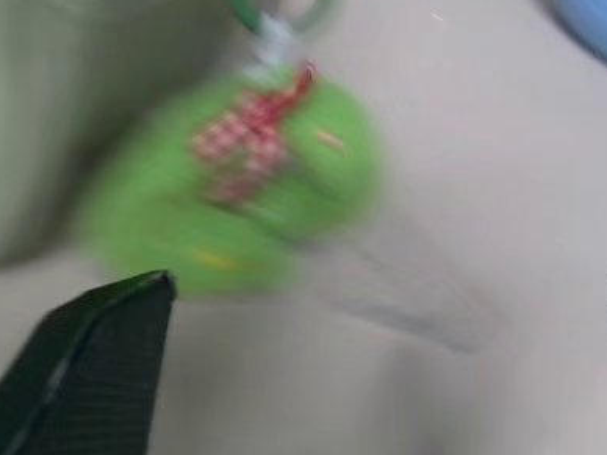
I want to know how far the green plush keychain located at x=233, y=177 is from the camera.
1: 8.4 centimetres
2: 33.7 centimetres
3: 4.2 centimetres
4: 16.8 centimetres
4: 16.8 centimetres
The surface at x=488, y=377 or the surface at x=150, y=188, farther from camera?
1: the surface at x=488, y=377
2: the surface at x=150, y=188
1: the surface at x=488, y=377
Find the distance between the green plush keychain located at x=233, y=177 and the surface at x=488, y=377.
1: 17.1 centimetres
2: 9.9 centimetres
2: 9.9 centimetres
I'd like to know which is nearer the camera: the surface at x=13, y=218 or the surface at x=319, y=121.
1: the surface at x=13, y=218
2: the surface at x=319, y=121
1: the surface at x=13, y=218
